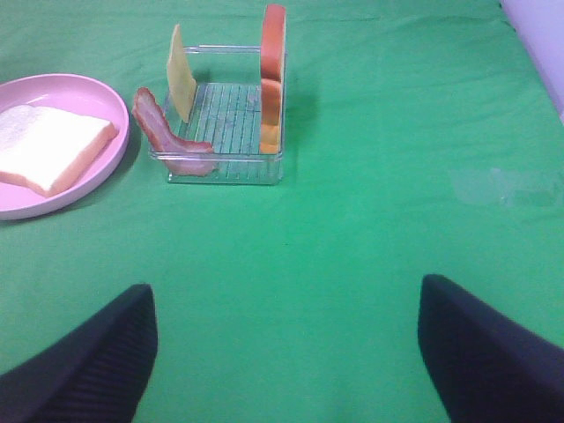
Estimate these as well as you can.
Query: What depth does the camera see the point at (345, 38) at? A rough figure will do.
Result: 65 cm
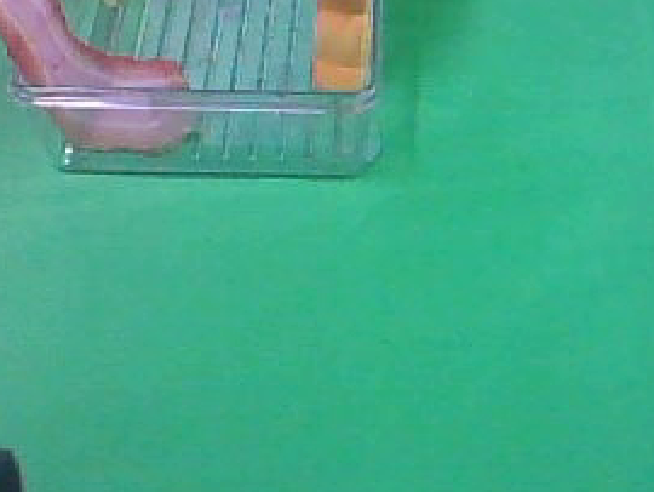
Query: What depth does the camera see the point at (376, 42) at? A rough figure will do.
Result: 48 cm
